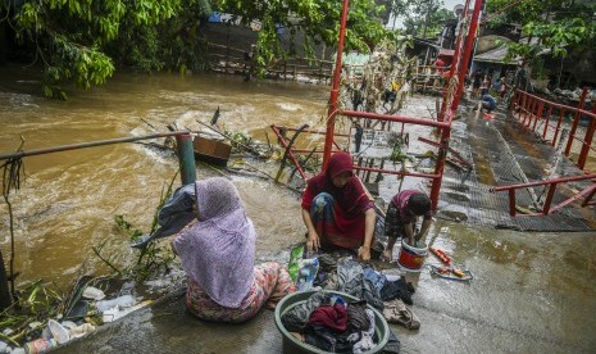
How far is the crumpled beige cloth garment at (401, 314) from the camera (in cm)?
343.2
